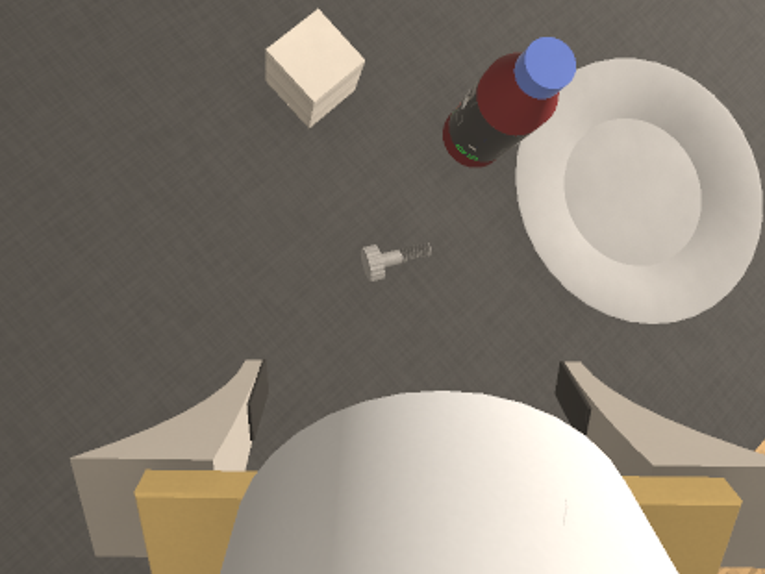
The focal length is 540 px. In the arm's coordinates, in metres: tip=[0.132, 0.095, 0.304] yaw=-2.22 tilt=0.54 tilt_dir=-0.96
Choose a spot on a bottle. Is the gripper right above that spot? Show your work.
Bottle: pixel (508, 102)
Going straight down, the gripper lands at: (320, 349)
Offset right in the picture ~ 0.099 m
Offset up in the picture ~ 0.144 m
Picture right, in the arm's axes = (cos(yaw), sin(yaw)) = (cos(-2.22), sin(-2.22)) = (-0.605, -0.797)
Picture up, in the arm's axes = (-sin(yaw), cos(yaw)) = (0.797, -0.605)
Move = offset right * picture right + offset up * picture up = 0.099 * (-0.605, -0.797) + 0.144 * (0.797, -0.605) = (0.055, -0.166) m
New position = tip + move = (0.132, 0.095) + (0.055, -0.166) = (0.187, -0.071) m
Distance to move = sqrt(0.055**2 + (-0.166)**2) = 0.175 m
Lined up (within 0.02 m)? 0.175 >= 0.02, so no
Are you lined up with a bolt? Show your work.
Bolt: pixel (389, 258)
Going straight down, the gripper lands at: (320, 349)
Offset right in the picture ~ 0.045 m
Offset up in the picture ~ 0.062 m
Picture right, in the arm's axes = (cos(yaw), sin(yaw)) = (cos(-2.22), sin(-2.22)) = (-0.605, -0.797)
Picture up, in the arm's axes = (-sin(yaw), cos(yaw)) = (0.797, -0.605)
Move = offset right * picture right + offset up * picture up = 0.045 * (-0.605, -0.797) + 0.062 * (0.797, -0.605) = (0.022, -0.073) m
New position = tip + move = (0.132, 0.095) + (0.022, -0.073) = (0.154, 0.022) m
Distance to move = sqrt(0.022**2 + (-0.073)**2) = 0.076 m
Lined up (within 0.02 m)? 0.076 >= 0.02, so no
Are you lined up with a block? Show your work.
Block: pixel (313, 67)
Going straight down, the gripper lands at: (320, 349)
Offset right in the picture ~ -0.011 m
Offset up in the picture ~ 0.179 m
Picture right, in the arm's axes = (cos(yaw), sin(yaw)) = (cos(-2.22), sin(-2.22)) = (-0.605, -0.797)
Picture up, in the arm's axes = (-sin(yaw), cos(yaw)) = (0.797, -0.605)
Move = offset right * picture right + offset up * picture up = -0.011 * (-0.605, -0.797) + 0.179 * (0.797, -0.605) = (0.149, -0.100) m
New position = tip + move = (0.132, 0.095) + (0.149, -0.100) = (0.281, -0.005) m
Distance to move = sqrt(0.149**2 + (-0.100)**2) = 0.179 m
Lined up (within 0.02 m)? 0.179 >= 0.02, so no
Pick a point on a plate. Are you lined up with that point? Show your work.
Plate: pixel (641, 193)
Going straight down, the gripper lands at: (320, 349)
Offset right in the picture ~ 0.246 m
Offset up in the picture ~ 0.120 m
Picture right, in the arm's axes = (cos(yaw), sin(yaw)) = (cos(-2.22), sin(-2.22)) = (-0.605, -0.797)
Picture up, in the arm's axes = (-sin(yaw), cos(yaw)) = (0.797, -0.605)
Move = offset right * picture right + offset up * picture up = 0.246 * (-0.605, -0.797) + 0.120 * (0.797, -0.605) = (-0.053, -0.269) m
New position = tip + move = (0.132, 0.095) + (-0.053, -0.269) = (0.079, -0.174) m
Distance to move = sqrt((-0.053)**2 + (-0.269)**2) = 0.274 m
Lined up (within 0.02 m)? 0.274 >= 0.02, so no
